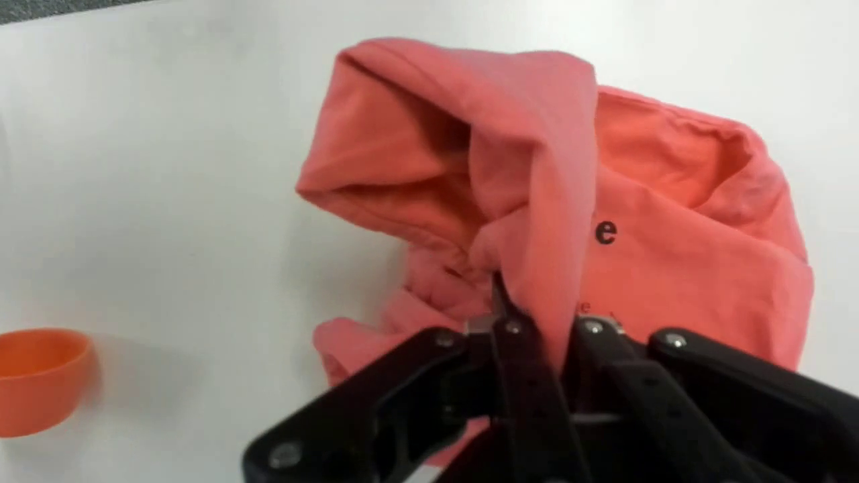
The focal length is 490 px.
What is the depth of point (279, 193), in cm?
30.3
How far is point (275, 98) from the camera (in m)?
0.300
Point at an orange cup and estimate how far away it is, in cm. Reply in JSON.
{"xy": [43, 382], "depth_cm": 26.3}
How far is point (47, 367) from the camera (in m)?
0.285
